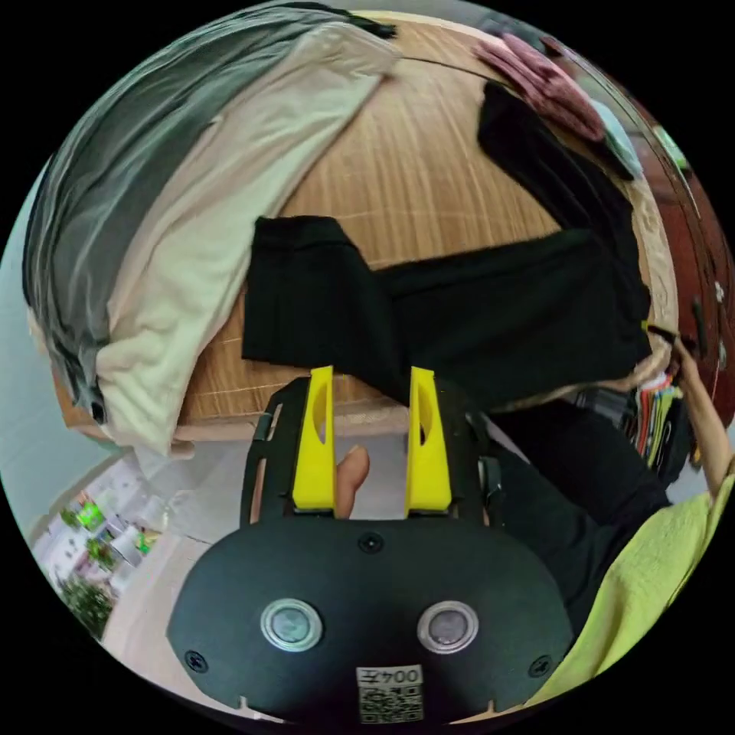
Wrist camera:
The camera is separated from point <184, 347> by 9.1 in.
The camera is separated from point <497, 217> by 9.8 in.
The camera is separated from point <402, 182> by 9.2 in.
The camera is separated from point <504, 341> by 11.3 in.
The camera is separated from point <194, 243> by 8.2 in.
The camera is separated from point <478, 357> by 11.4 in.
